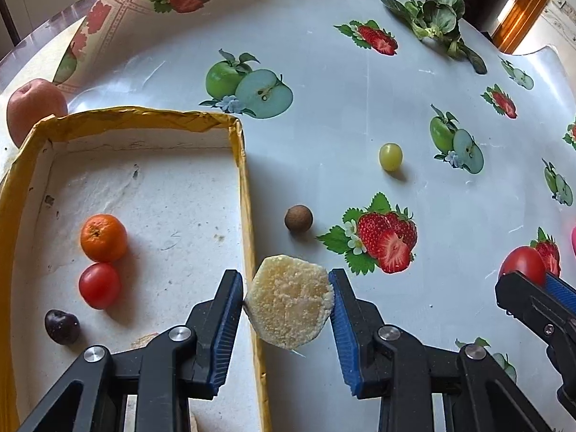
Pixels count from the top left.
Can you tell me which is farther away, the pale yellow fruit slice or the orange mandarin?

the orange mandarin

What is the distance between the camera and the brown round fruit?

214 millimetres

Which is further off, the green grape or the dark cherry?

the green grape

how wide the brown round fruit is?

21 millimetres

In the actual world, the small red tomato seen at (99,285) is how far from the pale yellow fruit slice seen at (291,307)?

136 millimetres

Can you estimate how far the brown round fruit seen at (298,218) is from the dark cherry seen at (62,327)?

188 millimetres

